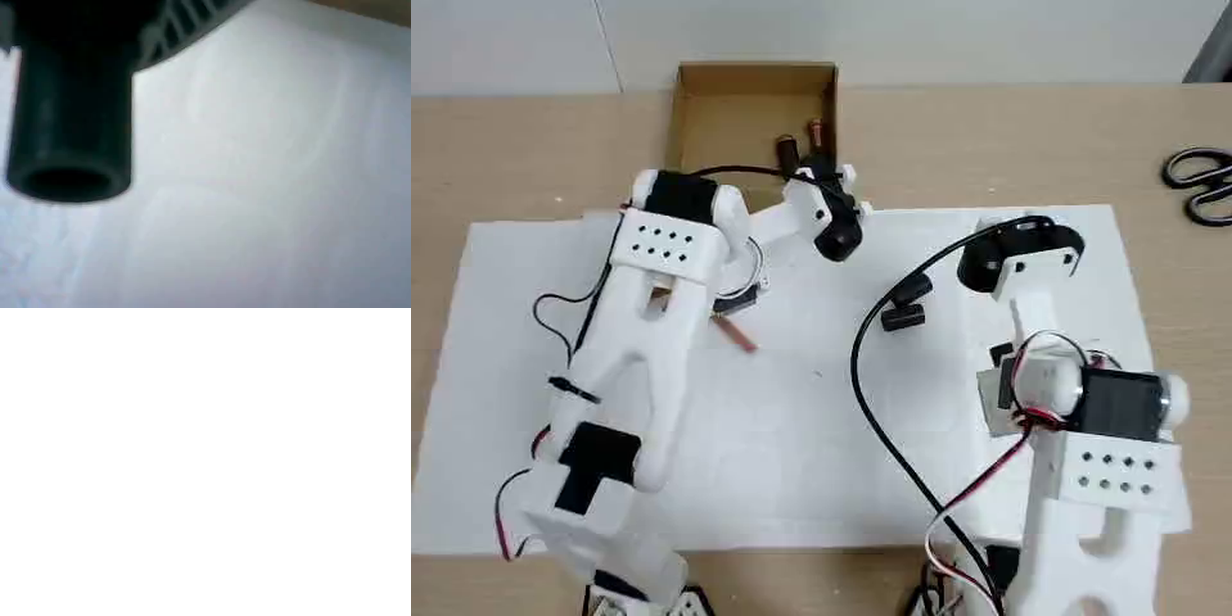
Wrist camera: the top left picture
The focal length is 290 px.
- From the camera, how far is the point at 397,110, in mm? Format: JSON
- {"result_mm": 246}
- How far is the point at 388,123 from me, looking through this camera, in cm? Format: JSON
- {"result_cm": 24.7}
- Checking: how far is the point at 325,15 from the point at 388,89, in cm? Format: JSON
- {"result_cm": 8.2}
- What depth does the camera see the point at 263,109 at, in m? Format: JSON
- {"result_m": 0.239}
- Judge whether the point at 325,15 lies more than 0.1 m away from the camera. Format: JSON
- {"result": true}
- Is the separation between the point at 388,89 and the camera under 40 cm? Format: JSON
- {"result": true}
